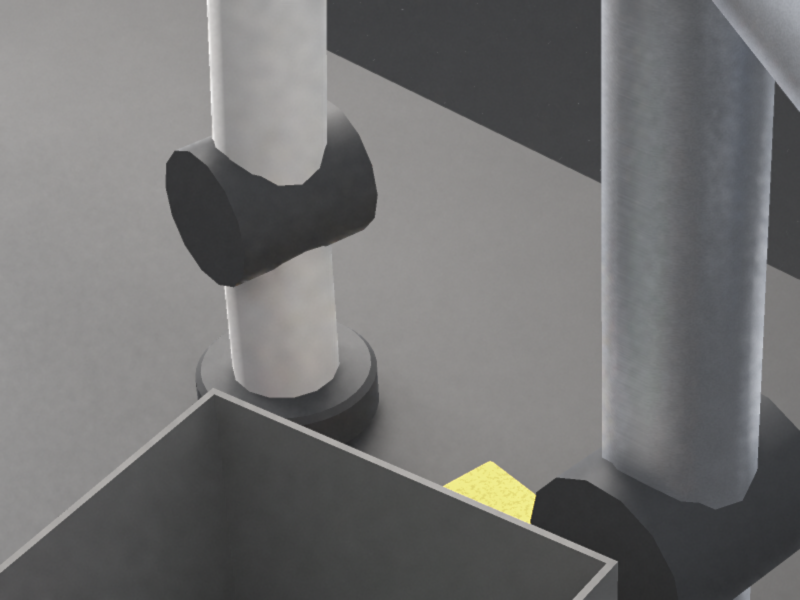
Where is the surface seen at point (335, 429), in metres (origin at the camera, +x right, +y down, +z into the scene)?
(-0.043, 0.086, 1.686)

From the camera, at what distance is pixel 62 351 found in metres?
1.800

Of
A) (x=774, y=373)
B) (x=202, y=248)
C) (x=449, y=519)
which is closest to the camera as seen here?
(x=449, y=519)

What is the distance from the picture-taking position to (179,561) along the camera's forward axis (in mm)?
1423

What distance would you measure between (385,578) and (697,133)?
0.330 m

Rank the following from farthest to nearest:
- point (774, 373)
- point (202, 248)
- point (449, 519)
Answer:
point (774, 373), point (202, 248), point (449, 519)

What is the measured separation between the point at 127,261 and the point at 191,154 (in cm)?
30.9

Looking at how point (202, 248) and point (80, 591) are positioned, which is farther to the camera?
point (202, 248)

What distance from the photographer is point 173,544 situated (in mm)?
1412

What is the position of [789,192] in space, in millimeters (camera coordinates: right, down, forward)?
(494, -136, 3239)

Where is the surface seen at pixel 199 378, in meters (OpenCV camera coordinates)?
(-0.134, 0.053, 1.714)

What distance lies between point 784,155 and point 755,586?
70.53 inches

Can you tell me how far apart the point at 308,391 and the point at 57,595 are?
388mm

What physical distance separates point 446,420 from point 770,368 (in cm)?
22.7

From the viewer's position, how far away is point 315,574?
4.683 ft

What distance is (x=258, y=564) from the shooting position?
1456mm

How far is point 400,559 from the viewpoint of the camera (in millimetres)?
1374

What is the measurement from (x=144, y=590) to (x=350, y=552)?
0.115 metres

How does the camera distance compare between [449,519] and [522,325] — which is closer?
[449,519]

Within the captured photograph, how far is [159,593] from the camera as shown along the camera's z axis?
141.7cm

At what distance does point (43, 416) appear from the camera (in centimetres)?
174.1

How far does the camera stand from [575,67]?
3.506 m
